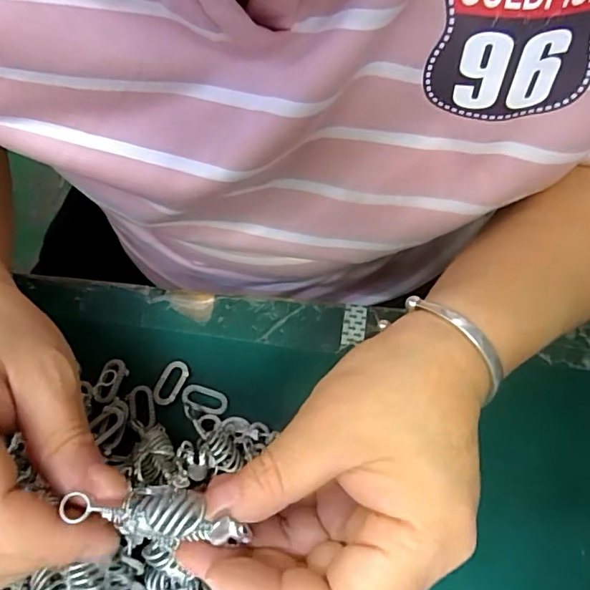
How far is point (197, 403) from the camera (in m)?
0.265
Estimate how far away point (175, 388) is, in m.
0.268
